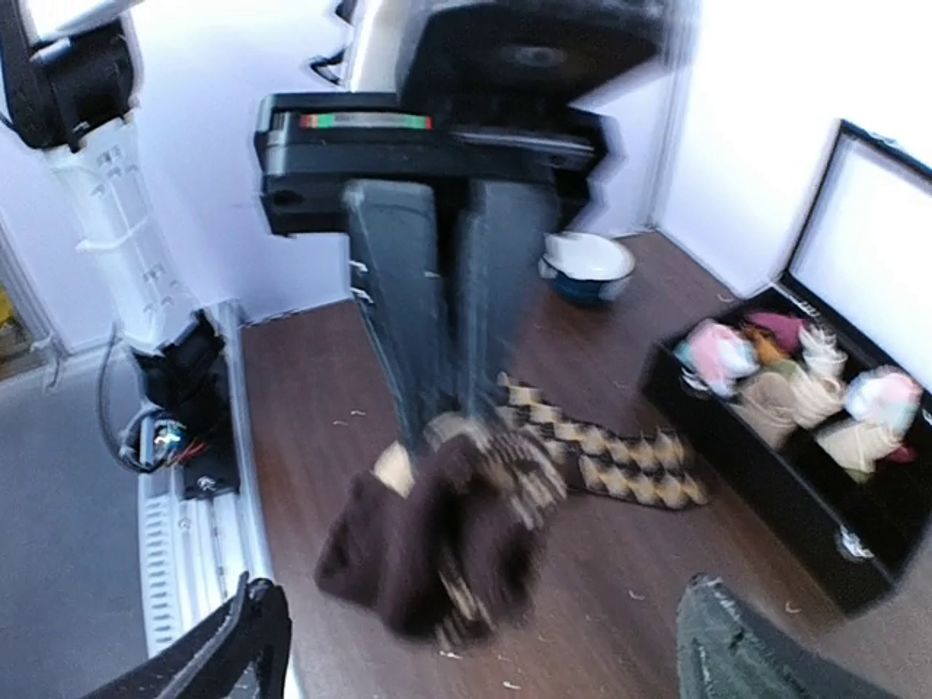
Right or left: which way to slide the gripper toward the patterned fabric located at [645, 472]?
Right!
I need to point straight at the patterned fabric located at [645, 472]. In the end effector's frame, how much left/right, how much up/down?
Move 168 mm to the right and 212 mm down.
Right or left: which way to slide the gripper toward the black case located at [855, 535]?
Right!
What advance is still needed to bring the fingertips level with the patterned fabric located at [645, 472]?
I'd say 308 mm.
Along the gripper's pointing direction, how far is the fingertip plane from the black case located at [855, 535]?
165 mm or so.
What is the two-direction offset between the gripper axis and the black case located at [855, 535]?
The alignment correction needed for the black case located at [855, 535] in the end effector's frame is 332 mm to the right and 193 mm down.
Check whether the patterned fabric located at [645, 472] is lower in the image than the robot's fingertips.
No.
